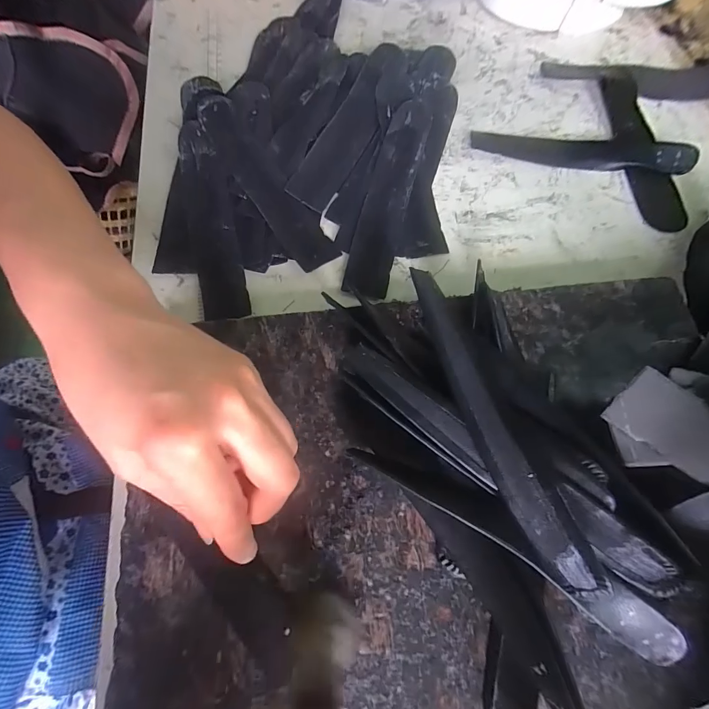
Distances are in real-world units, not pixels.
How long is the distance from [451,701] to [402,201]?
0.30m

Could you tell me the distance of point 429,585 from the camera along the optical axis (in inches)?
7.76

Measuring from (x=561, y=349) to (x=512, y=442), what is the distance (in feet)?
0.28

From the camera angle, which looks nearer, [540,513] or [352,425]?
[540,513]

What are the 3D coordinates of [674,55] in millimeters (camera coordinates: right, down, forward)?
(302, -284, 345)

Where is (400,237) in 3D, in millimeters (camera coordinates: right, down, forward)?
(35, -92, 281)

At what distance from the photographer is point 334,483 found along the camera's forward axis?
21.2 centimetres

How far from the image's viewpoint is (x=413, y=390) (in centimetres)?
20.4

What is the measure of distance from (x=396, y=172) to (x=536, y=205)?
115 mm

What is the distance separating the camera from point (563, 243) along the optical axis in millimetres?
286

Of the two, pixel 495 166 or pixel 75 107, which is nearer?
pixel 495 166

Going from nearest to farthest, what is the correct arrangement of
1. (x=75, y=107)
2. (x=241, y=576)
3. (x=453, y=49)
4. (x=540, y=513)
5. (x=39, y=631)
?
(x=540, y=513) < (x=241, y=576) < (x=39, y=631) < (x=453, y=49) < (x=75, y=107)

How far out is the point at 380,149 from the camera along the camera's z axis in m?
0.30

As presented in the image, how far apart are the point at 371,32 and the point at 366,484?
44.3cm

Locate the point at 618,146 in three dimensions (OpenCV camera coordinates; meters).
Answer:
(0.222, -0.176, 0.309)

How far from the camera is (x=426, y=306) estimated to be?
0.729 feet

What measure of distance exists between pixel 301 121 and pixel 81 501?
359mm

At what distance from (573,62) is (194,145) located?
35.8 centimetres

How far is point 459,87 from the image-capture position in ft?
1.09

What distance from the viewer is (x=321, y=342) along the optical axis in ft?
0.78

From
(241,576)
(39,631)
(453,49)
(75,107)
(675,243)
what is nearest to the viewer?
(241,576)

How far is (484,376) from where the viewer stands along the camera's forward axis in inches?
8.17
